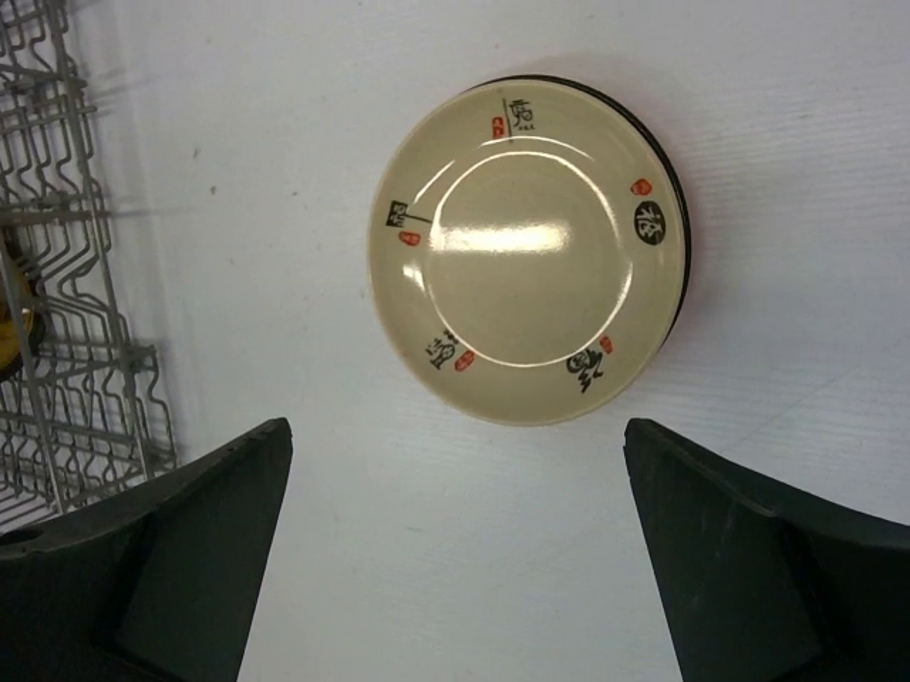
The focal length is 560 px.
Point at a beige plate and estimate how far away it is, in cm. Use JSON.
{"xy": [529, 228], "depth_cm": 25.4}
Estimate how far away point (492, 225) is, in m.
0.26
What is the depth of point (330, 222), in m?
0.32
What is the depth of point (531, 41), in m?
0.25
